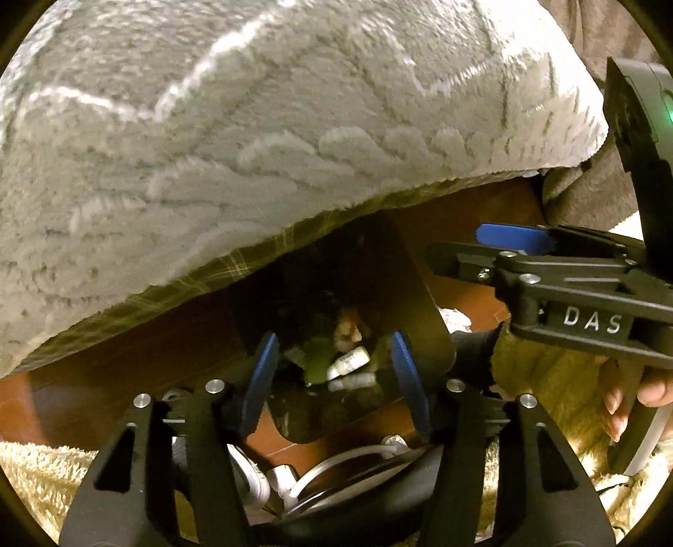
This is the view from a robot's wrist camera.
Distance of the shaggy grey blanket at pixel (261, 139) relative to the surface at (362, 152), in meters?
The distance is about 0.050 meters.
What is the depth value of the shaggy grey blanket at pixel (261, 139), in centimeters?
7.8 centimeters.
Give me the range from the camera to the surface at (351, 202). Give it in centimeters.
That's 14.9 centimeters.
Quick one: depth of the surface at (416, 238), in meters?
Its depth is about 0.536 meters.
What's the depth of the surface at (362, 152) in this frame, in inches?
4.3 inches from the camera.
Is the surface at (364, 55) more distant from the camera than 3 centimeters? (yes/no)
yes
